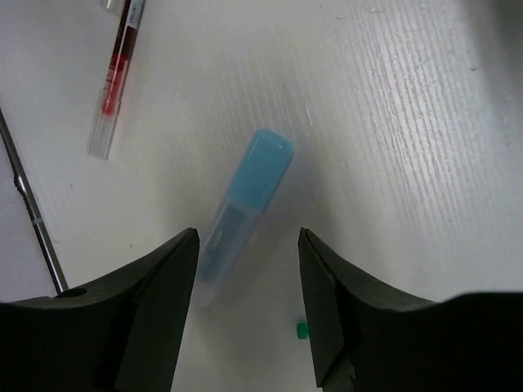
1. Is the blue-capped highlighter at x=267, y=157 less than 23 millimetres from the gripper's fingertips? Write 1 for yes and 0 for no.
0
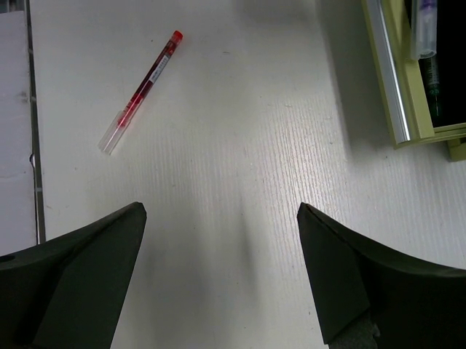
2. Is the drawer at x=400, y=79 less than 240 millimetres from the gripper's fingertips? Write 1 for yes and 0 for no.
1
